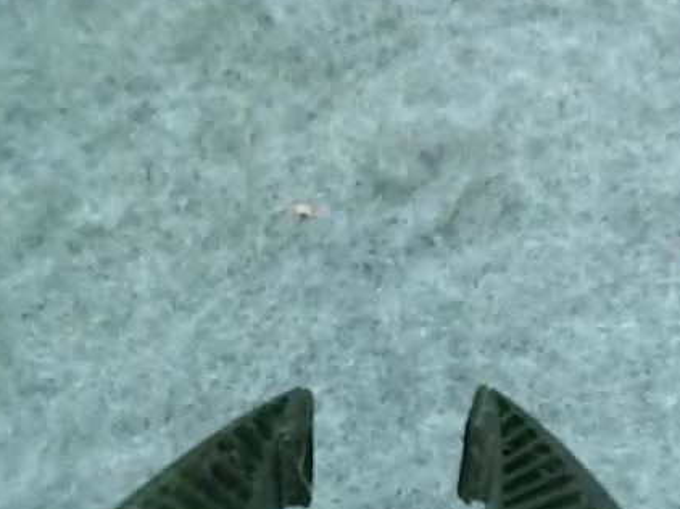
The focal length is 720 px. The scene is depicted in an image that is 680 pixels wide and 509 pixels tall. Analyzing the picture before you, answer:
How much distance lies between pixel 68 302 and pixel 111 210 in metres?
0.021

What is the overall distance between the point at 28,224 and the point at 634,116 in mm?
125

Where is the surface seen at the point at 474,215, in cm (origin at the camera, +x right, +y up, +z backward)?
(2.7, 0.8, -14.5)

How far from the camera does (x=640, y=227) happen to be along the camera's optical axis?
0.143 metres

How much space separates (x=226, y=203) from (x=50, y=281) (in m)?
0.039

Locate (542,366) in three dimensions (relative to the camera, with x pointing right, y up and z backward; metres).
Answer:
(0.040, -0.022, -0.141)

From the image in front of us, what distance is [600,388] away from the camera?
14.0cm

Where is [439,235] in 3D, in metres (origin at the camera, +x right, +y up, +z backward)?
(0.020, 0.004, -0.145)

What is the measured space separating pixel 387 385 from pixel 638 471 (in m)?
0.051

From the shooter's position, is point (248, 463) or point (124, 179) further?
point (124, 179)

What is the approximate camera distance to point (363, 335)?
0.475 feet

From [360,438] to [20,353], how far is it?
2.81 inches

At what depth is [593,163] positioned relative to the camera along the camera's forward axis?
0.475ft

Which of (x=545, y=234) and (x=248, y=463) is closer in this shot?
(x=248, y=463)

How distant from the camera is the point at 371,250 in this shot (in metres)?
0.146

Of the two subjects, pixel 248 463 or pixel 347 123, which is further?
pixel 347 123

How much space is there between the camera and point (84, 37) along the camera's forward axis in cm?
15.7

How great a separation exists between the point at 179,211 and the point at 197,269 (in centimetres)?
1.3

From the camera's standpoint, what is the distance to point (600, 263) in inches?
5.60

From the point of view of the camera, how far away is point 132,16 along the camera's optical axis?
0.156 m

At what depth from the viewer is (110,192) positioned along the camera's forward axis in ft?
0.500
